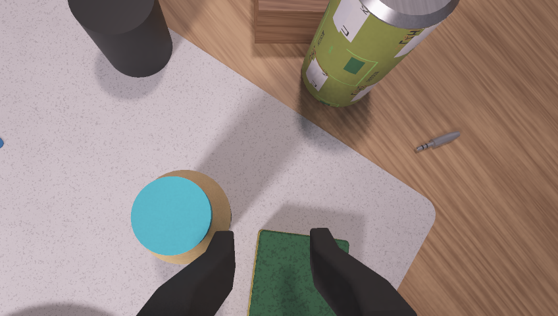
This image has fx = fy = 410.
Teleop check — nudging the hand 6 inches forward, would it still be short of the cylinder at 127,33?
Nope
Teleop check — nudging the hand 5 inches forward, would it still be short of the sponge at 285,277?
Nope
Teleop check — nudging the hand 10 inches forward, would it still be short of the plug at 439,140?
Nope
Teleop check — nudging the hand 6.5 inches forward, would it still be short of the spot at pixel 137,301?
Nope
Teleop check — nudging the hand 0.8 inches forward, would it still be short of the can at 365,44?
Yep
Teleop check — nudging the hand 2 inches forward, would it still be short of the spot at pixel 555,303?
Yep
